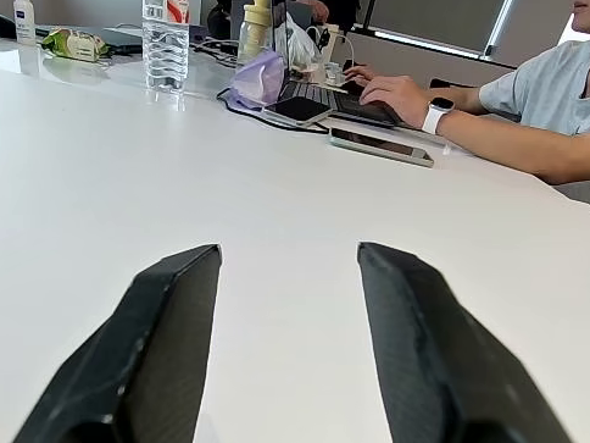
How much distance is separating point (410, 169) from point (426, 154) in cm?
8.4

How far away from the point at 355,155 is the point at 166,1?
368 mm

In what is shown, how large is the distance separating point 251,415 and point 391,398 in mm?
91

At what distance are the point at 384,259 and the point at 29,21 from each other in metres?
0.888

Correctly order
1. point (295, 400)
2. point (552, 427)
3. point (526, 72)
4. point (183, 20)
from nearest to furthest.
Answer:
point (552, 427) < point (295, 400) < point (183, 20) < point (526, 72)

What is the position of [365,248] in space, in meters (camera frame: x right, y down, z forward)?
(0.019, 0.007, 0.098)

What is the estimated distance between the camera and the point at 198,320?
82mm

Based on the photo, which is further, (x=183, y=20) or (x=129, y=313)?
(x=183, y=20)

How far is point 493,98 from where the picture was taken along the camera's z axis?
1017 millimetres

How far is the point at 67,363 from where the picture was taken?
2.30 inches

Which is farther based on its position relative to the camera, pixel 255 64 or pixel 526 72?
pixel 526 72

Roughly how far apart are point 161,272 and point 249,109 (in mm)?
584

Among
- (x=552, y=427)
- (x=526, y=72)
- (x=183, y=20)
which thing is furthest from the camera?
(x=526, y=72)

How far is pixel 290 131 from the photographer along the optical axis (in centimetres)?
56.7

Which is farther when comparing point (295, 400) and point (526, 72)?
point (526, 72)

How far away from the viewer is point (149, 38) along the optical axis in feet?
1.926

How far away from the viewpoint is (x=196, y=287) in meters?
0.081

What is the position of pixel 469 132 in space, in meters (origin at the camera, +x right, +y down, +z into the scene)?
(0.324, -0.164, 0.690)

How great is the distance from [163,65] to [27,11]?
32.1cm

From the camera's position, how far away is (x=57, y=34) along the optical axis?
67.0 cm

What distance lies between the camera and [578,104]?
786 mm

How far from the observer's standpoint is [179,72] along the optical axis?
2.040 feet

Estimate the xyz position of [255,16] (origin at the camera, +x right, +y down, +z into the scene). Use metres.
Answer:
(-0.087, -0.450, 0.826)
